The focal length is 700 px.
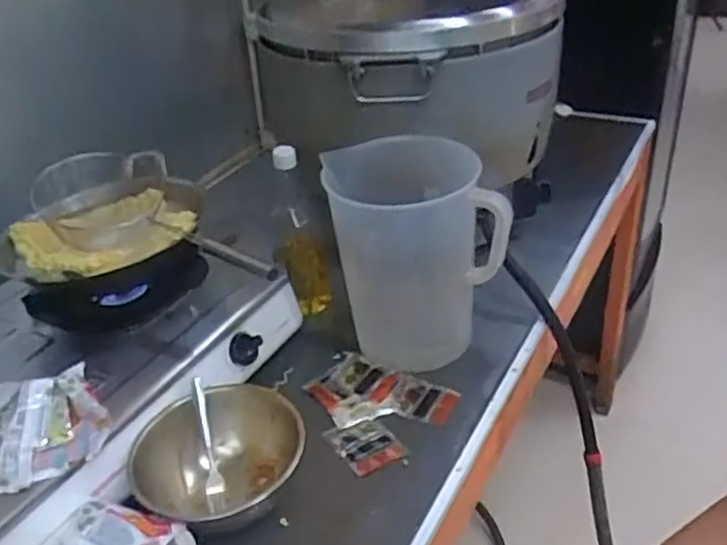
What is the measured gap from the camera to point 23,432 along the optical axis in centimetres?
72.9

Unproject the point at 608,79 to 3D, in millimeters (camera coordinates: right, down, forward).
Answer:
(461, -363, 1311)

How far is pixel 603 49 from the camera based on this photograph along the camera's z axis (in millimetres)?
1252

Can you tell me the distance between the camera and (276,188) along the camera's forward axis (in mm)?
1315

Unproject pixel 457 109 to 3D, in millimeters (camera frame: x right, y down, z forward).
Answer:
(124, -214, 916)

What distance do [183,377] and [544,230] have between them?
2.007 feet

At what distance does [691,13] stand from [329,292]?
3.889 ft

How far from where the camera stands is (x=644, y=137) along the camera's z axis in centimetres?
139.6

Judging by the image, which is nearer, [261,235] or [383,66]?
[383,66]

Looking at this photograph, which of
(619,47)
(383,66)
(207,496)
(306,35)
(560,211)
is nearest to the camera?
(207,496)

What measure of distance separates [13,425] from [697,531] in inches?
25.54

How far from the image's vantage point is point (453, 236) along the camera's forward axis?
857 millimetres

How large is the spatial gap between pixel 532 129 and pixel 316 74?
0.321m

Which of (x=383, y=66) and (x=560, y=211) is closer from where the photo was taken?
(x=383, y=66)

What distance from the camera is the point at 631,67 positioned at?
1327 mm

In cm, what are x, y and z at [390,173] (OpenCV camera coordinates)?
(3.6, -13.4, 93.8)

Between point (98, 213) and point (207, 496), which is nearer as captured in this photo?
point (207, 496)

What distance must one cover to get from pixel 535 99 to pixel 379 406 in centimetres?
47.6

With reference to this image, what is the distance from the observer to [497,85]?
0.923 meters

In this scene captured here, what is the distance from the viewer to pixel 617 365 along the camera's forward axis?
6.054 ft

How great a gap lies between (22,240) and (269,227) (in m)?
0.376

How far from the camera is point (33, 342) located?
902mm

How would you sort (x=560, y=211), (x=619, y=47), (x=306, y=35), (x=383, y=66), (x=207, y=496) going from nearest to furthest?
(x=207, y=496)
(x=383, y=66)
(x=306, y=35)
(x=560, y=211)
(x=619, y=47)
